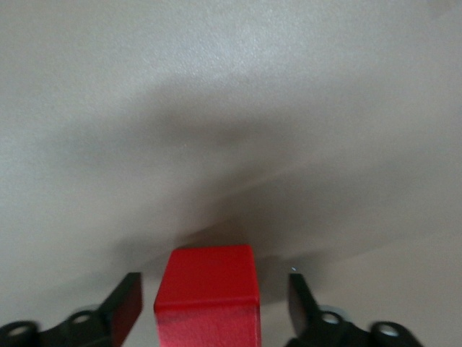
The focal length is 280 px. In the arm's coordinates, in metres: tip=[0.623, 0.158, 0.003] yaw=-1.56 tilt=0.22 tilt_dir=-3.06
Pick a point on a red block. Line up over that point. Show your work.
Red block: at (208, 289)
Going straight down, the gripper lands at: (215, 282)
Error right in the picture ≈ -0.002 m
Error up in the picture ≈ 0.014 m (as if seen from straight overhead; perspective puts the point's pixel below the landing spot)
Picture right, in the arm's axes = (cos(yaw), sin(yaw)) = (cos(-1.56), sin(-1.56)) = (0.011, -1.000)
Picture up, in the arm's axes = (-sin(yaw), cos(yaw)) = (1.000, 0.011)
Move = error right × picture right + error up × picture up = -0.002 × (0.011, -1.000) + 0.014 × (1.000, 0.011) = (0.014, 0.002) m
Goal = tip + move = (0.623, 0.158) + (0.014, 0.002) = (0.637, 0.160) m
Length of the move = √(0.014² + 0.002²) = 0.014 m
Lined up already (within 0.02 m)? 0.014 < 0.02, so yes
